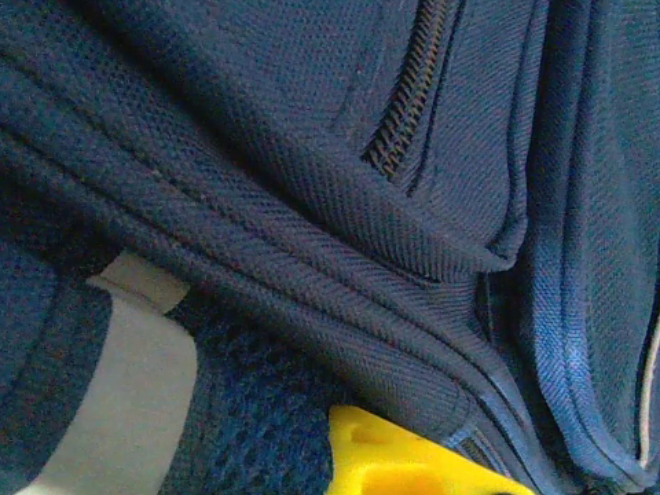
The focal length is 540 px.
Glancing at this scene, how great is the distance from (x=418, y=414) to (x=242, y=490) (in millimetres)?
40

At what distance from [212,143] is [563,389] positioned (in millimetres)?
104

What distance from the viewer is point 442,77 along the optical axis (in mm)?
103

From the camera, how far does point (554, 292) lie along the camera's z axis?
12.5 centimetres

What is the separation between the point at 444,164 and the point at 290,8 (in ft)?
0.14

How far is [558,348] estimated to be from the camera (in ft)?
0.41

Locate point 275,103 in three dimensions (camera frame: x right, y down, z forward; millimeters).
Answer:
(-7, -19, 69)

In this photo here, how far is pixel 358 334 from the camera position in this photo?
8.3 cm

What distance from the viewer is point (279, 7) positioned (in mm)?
77

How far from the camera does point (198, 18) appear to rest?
2.43 inches

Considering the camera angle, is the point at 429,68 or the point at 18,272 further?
the point at 429,68

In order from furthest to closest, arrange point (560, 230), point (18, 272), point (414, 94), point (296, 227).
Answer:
point (560, 230), point (414, 94), point (296, 227), point (18, 272)

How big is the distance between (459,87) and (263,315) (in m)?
0.06

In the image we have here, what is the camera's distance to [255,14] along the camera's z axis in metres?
0.07

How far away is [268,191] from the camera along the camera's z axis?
0.07m

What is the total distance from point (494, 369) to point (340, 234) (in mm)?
46

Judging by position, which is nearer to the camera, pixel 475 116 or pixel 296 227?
pixel 296 227

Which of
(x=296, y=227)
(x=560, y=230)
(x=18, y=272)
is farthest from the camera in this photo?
(x=560, y=230)

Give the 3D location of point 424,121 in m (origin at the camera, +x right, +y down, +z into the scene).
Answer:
(0.017, -0.023, 0.099)

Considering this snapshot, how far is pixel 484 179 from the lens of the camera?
11.2cm

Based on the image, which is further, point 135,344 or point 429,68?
point 429,68

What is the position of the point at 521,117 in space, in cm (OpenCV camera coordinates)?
(4.2, -2.9, 12.0)

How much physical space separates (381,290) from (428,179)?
2.6cm
